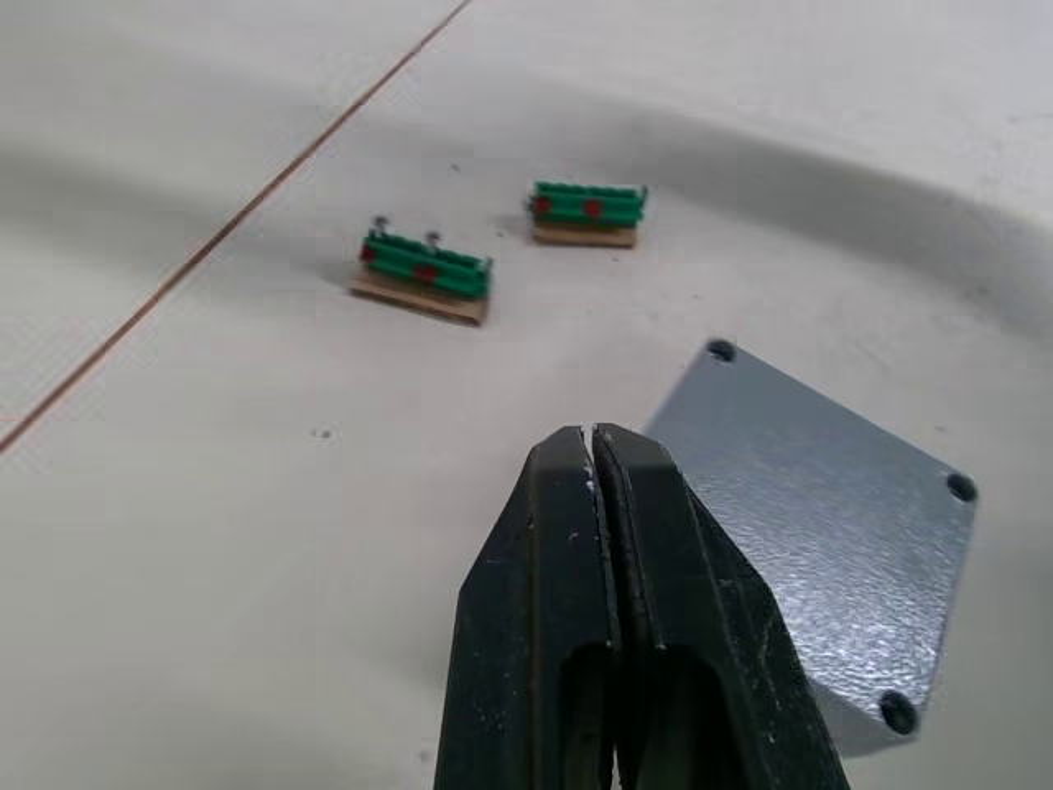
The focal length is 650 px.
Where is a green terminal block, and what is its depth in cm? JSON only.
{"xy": [463, 275], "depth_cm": 23.6}
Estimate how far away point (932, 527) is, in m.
0.151
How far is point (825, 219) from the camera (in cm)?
30.5
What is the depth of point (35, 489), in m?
0.191
